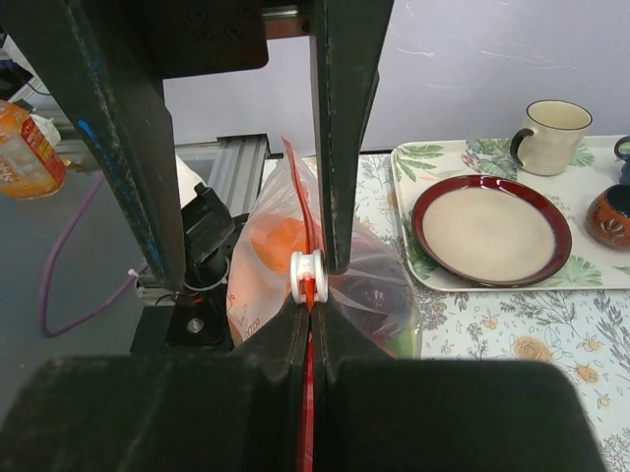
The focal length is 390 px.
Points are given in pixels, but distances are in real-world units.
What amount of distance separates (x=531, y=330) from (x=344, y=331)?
1.438 ft

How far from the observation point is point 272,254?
17.6 cm

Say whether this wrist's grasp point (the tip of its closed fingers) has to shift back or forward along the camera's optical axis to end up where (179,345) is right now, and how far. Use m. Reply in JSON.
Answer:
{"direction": "forward", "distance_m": 0.312}

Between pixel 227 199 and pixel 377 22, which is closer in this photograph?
pixel 377 22

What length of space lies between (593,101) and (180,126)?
0.73 m

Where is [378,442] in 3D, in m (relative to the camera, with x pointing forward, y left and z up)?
(0.029, -0.005, -0.015)

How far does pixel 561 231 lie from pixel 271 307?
0.49 metres

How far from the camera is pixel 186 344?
1.512ft

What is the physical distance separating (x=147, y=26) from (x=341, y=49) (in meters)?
0.07

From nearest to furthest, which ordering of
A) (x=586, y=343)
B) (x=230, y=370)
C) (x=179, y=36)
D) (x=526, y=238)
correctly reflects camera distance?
1. (x=230, y=370)
2. (x=179, y=36)
3. (x=586, y=343)
4. (x=526, y=238)

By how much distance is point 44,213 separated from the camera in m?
0.64

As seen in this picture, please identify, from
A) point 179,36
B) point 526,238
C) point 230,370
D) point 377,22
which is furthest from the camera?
point 526,238

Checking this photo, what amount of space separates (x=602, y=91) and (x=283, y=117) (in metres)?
0.55

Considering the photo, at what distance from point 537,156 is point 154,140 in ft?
2.03

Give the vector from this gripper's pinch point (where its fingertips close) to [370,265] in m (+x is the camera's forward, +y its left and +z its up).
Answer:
(0.026, -0.026, 0.008)

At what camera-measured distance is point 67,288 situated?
531mm

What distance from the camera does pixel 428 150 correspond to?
66.8 cm

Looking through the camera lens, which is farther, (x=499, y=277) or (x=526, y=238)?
(x=526, y=238)

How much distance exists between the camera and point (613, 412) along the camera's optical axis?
38.4 cm

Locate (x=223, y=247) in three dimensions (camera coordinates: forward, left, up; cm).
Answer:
(50.8, 12.0, -0.9)

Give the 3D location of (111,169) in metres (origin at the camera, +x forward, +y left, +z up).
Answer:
(0.094, 0.050, 0.017)

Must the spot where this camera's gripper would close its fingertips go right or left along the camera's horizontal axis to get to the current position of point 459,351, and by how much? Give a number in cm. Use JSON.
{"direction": "right", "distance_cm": 16.4}

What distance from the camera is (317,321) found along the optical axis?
0.332ft

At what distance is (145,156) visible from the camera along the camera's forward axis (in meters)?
0.10

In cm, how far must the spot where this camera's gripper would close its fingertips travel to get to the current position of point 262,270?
3.4

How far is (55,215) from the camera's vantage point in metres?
0.63
